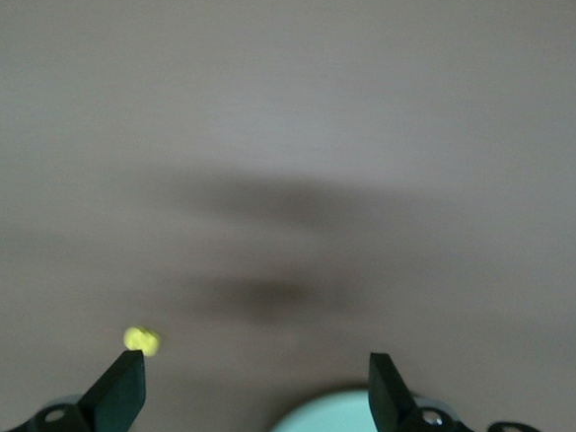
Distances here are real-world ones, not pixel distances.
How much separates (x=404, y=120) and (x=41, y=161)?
29.5 cm

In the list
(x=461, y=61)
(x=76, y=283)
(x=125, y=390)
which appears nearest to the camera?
(x=125, y=390)

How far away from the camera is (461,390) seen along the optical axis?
1.069 ft

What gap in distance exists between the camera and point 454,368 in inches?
12.74

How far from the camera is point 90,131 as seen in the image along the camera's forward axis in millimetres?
306

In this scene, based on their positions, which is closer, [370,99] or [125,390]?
[125,390]

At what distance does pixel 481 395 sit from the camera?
326 mm

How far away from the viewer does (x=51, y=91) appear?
0.303 m

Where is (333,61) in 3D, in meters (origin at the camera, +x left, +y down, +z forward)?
(-0.035, -0.118, 0.295)

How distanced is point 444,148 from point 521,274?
123mm

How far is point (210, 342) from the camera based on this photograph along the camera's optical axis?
0.326 m

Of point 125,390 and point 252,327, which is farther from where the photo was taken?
point 252,327

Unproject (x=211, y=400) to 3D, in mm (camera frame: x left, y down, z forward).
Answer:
(68, 164, 333)

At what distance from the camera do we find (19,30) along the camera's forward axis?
29.7cm

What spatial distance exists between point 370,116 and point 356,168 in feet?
0.134

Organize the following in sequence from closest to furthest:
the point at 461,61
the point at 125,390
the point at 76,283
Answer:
1. the point at 125,390
2. the point at 461,61
3. the point at 76,283

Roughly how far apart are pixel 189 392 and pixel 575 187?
363mm

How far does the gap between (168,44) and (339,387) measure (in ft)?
1.034

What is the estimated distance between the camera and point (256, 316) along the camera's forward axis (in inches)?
12.68

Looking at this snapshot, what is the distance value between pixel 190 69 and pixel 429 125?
191mm

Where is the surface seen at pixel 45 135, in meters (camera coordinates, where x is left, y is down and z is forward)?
(0.197, -0.065, 0.307)

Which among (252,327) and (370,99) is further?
(252,327)

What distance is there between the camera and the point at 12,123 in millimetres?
307
